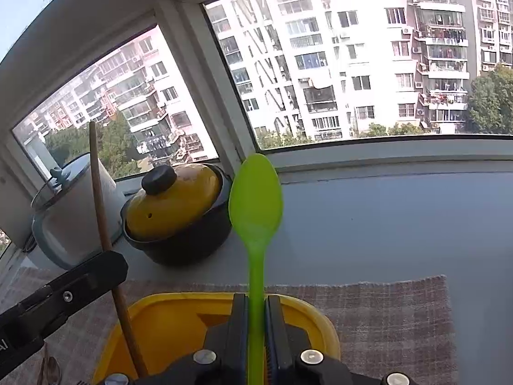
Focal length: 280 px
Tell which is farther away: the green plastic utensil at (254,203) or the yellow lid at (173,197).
I think the yellow lid.
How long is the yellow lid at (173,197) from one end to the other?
14 cm.
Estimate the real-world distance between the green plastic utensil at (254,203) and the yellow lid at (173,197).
Somewhere around 25 cm.
